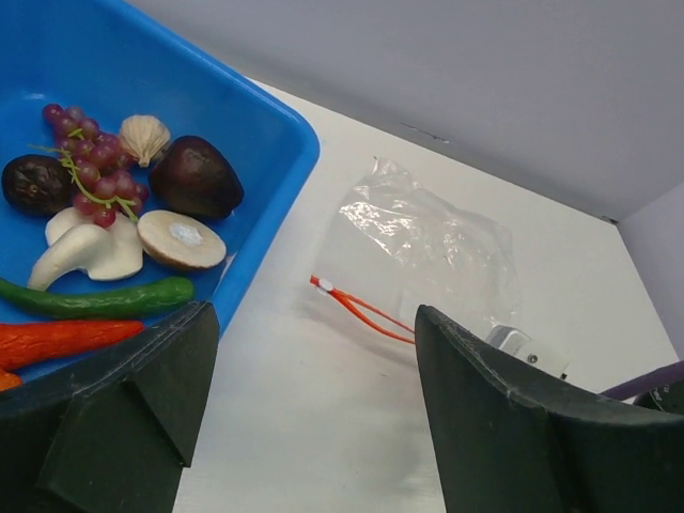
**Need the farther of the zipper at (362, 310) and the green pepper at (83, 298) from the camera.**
zipper

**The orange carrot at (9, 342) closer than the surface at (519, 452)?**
nope

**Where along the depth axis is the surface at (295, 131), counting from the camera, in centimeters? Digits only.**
42.0

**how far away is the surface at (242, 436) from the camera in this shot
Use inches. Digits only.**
14.7

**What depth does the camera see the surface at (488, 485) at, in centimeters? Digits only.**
7.8

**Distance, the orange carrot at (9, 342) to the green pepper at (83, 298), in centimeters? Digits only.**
5.7

